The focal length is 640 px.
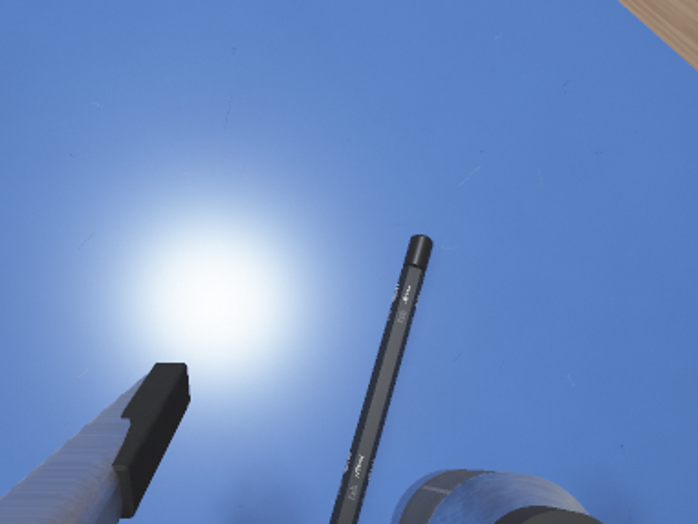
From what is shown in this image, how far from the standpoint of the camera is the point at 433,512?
0.511 ft

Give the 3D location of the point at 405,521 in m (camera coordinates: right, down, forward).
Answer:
(0.016, 0.073, 0.180)

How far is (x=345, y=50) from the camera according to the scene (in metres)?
0.251

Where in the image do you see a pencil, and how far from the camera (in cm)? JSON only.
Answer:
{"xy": [372, 416], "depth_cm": 20.4}

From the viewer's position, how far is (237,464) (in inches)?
8.02

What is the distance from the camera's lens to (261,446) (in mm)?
206

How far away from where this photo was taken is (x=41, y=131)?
231 millimetres

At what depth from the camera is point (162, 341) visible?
0.698 ft

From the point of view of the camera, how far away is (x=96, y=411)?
0.672ft

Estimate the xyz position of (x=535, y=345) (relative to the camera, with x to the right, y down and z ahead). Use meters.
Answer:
(0.065, 0.029, 0.223)

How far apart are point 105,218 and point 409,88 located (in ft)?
0.401

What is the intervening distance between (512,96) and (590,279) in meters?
0.078

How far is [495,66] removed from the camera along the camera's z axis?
25.5 centimetres
